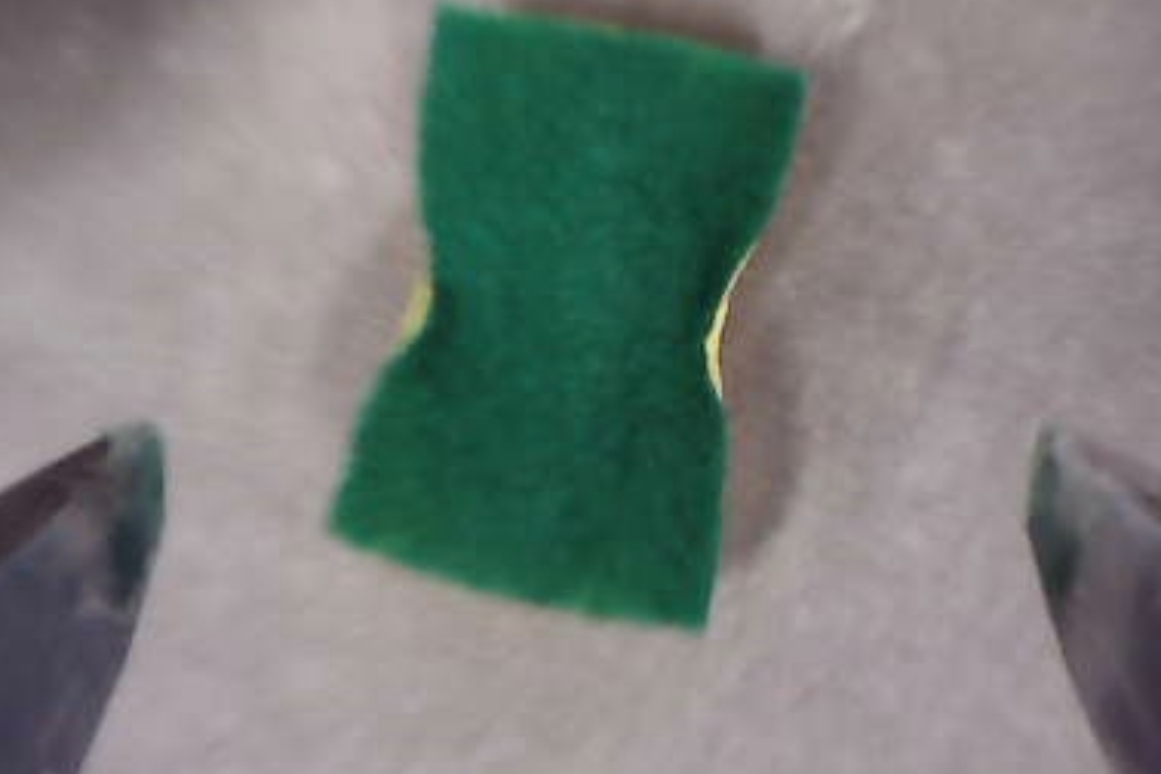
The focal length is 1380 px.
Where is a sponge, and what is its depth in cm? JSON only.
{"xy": [535, 459], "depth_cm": 23.8}
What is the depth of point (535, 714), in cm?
26.7
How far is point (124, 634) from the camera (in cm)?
12.3
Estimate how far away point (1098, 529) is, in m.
0.117
